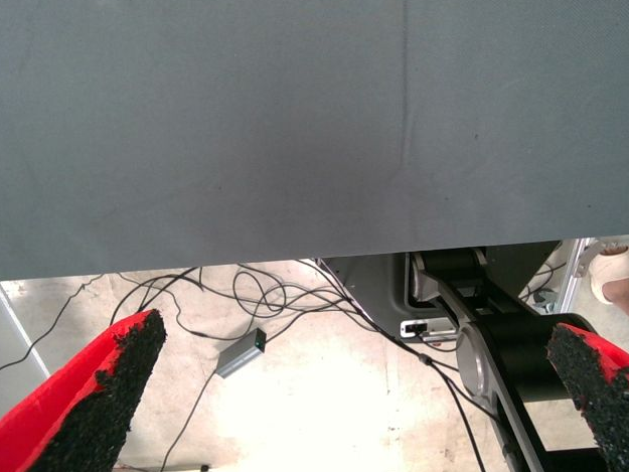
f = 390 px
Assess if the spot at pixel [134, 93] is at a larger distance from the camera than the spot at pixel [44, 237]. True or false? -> False
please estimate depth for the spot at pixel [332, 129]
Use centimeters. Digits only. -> 24.8
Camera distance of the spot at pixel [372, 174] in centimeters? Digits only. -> 26.3
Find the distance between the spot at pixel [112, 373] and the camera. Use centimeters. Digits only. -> 7.3
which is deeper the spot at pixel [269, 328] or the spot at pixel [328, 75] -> spot at pixel [269, 328]
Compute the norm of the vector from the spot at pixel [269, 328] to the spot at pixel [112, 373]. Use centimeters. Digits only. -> 108.0
